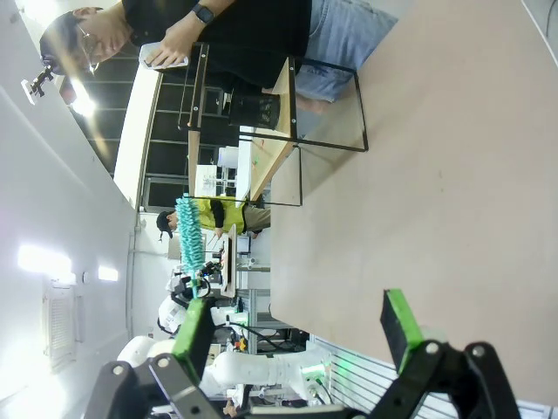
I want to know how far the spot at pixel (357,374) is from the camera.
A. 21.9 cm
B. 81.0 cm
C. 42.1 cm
B.
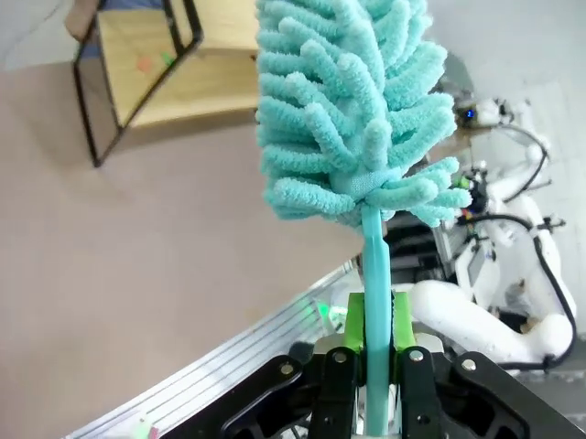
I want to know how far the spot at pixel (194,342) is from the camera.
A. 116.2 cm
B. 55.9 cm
B.
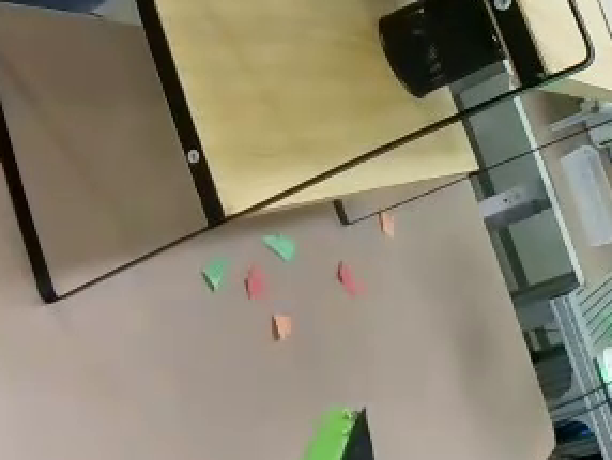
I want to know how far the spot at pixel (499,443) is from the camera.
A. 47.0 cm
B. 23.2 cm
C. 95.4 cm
C.
